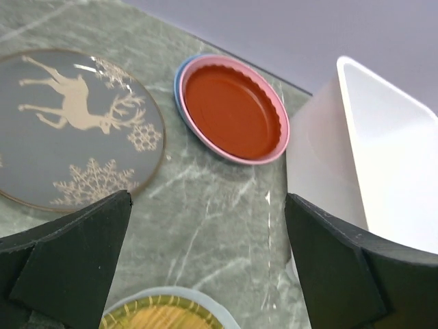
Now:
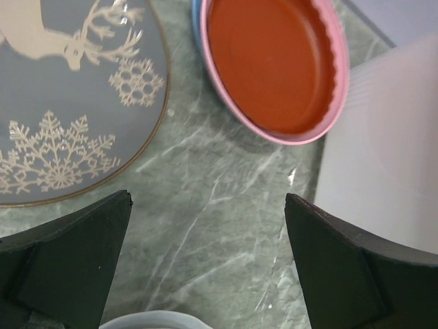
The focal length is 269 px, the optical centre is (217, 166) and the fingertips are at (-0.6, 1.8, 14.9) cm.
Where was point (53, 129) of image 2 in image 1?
[94, 168]
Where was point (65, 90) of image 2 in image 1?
[101, 145]
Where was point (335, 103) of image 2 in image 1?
[283, 135]
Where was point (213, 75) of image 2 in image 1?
[194, 128]
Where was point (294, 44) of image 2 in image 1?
[246, 106]
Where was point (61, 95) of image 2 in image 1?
[99, 148]
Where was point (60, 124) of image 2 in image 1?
[98, 165]
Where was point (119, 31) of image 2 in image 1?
[131, 110]
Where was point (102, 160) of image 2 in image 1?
[127, 184]
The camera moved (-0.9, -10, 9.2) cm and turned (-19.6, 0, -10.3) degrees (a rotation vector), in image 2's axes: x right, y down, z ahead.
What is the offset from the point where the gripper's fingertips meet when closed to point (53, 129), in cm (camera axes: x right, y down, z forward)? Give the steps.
Match in image 1: (94, 168)
Lens distortion: small
Without the rotation = (94, 168) rotated by (19.6, 0, 10.3) degrees = (95, 48)
Parallax in y = 48 − 129 = -81 px
Pixels from centre = 48 − 166 = -118 px
Depth = (focal length × move down − pixels from centre × move ahead) / parallax = (269 × (-10) − (-118) × 9.2) / (-81) = (-2690 − (-1085.6)) / (-81) = -1604.4 / (-81) = 19.8 cm
Right of the camera ≈ -12.3 cm
Down from the camera ≈ -2.8 cm
Offset = (right, down, depth) − fingertips = (-12.3, -2.8, 19.8) − (-0.6, 1.8, 14.9) = (-11.7, -4.6, 4.9) cm
Would the fingertips close on that exact spot? no
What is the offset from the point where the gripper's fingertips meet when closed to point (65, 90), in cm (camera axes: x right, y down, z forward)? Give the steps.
Match in image 1: (101, 145)
Lens distortion: small
Without the rotation = (101, 145) rotated by (19.6, 0, 10.3) degrees = (104, 23)
Parallax in y = 23 − 90 = -67 px
Pixels from centre = 23 − 166 = -143 px
Depth = (focal length × move down − pixels from centre × move ahead) / parallax = (269 × (-10) − (-143) × 9.2) / (-67) = (-2690 − (-1315.6)) / (-67) = -1374.4 / (-67) = 20.5 cm
Right of the camera ≈ -11.8 cm
Down from the camera ≈ -5.8 cm
Offset = (right, down, depth) − fingertips = (-11.8, -5.8, 20.5) − (-0.6, 1.8, 14.9) = (-11.2, -7.6, 5.6) cm
Would the fingertips close on that exact spot? no
